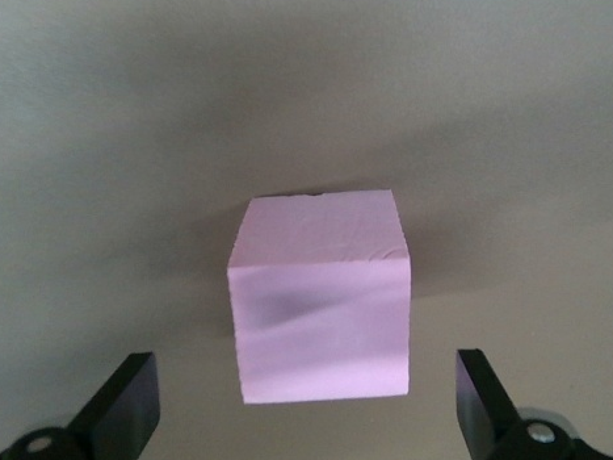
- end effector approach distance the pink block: 0.005m
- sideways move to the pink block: 0.004m to the right
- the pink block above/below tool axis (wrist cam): 0.026m up
